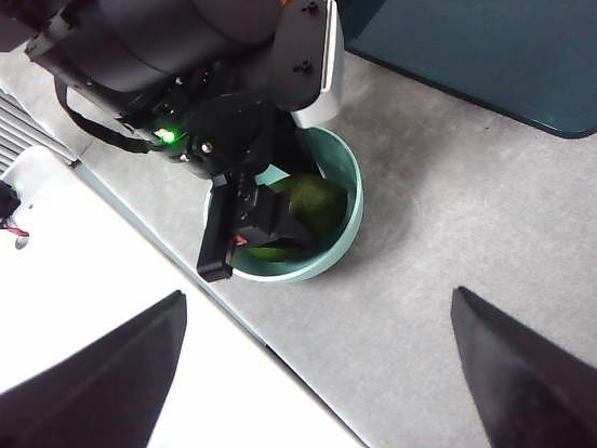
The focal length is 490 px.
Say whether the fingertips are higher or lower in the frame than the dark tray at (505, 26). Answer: lower
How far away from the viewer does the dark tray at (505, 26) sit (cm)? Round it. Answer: roughly 39 centimetres
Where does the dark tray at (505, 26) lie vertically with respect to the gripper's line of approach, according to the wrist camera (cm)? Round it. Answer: up 5 centimetres
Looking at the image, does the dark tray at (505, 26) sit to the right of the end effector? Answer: yes
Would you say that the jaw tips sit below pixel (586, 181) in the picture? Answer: yes
